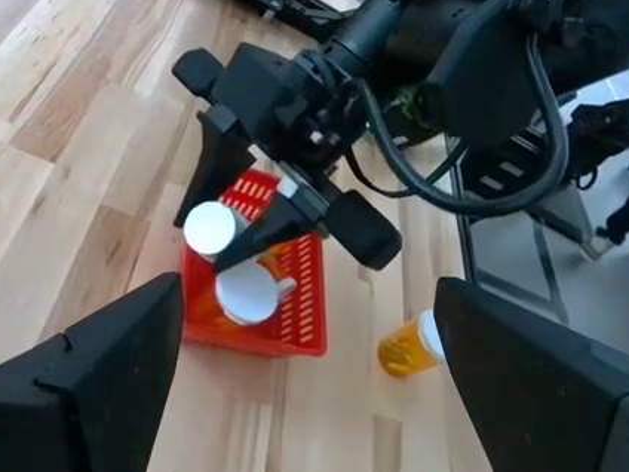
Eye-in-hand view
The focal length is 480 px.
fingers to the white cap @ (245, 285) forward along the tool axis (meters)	0.197
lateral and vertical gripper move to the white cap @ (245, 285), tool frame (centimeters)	3.0 left; 10.0 down
